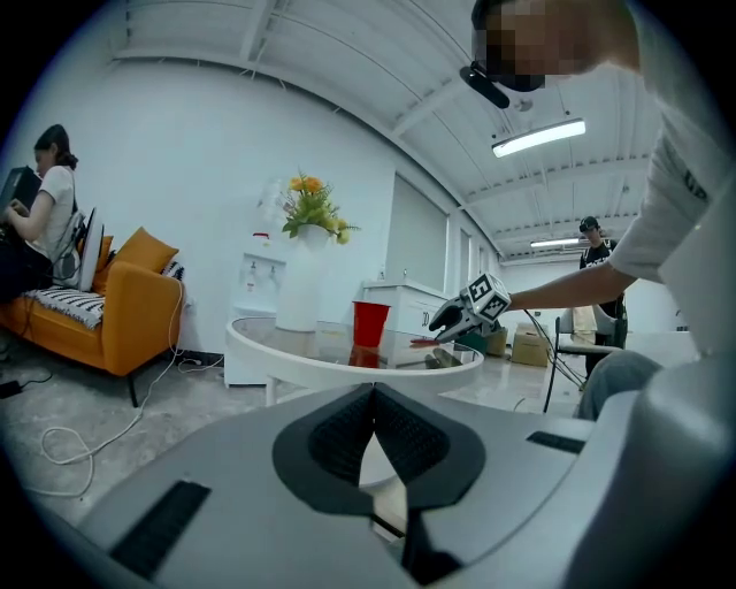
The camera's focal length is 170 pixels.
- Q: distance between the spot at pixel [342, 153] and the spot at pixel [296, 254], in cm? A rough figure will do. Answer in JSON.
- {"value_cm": 183}
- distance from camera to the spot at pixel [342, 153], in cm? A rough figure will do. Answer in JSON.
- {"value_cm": 150}
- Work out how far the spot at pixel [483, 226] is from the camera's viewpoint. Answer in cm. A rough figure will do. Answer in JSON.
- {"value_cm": 343}
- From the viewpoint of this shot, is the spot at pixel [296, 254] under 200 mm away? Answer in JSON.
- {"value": false}
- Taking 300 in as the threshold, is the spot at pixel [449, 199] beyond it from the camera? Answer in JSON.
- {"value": false}
